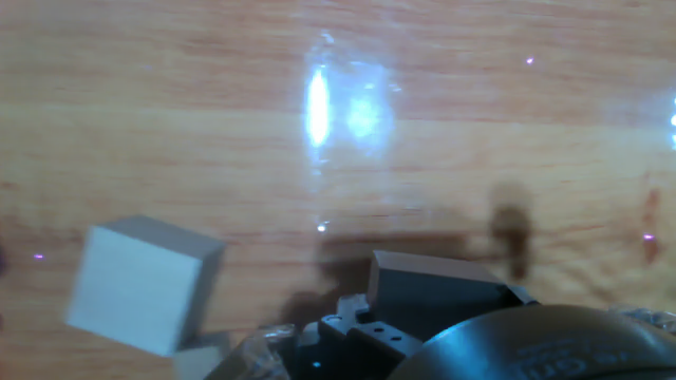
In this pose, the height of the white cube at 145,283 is 6.1 cm.
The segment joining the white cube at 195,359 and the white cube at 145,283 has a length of 6.3 cm.
